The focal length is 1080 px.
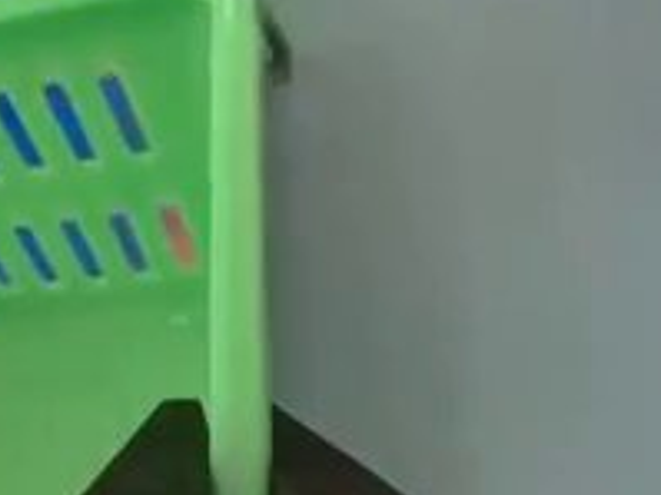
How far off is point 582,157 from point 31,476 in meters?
0.213

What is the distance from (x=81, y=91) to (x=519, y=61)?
227 mm

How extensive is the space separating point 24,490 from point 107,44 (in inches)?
2.77

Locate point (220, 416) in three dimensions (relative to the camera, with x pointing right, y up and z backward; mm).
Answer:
(-10, -15, -95)

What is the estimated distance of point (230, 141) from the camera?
111 mm

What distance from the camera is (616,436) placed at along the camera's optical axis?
292 millimetres

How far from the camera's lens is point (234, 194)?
0.107 metres

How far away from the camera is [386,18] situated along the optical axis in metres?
0.371

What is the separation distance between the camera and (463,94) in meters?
0.349

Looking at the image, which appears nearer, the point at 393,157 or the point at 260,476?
the point at 260,476

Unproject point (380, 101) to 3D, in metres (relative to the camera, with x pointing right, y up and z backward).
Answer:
(0.014, 0.047, -0.357)

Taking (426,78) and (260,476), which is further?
(426,78)

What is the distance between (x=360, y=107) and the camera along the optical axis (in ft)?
1.176

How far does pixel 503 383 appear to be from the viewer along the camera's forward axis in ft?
1.002

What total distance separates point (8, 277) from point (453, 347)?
167mm

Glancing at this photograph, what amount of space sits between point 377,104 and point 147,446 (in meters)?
0.275

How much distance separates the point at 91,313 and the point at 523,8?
225mm

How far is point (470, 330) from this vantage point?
315 millimetres

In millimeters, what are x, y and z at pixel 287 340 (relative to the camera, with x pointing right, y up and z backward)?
(-14, -28, -328)

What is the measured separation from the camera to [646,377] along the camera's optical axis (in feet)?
0.973

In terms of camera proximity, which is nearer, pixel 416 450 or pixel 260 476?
pixel 260 476
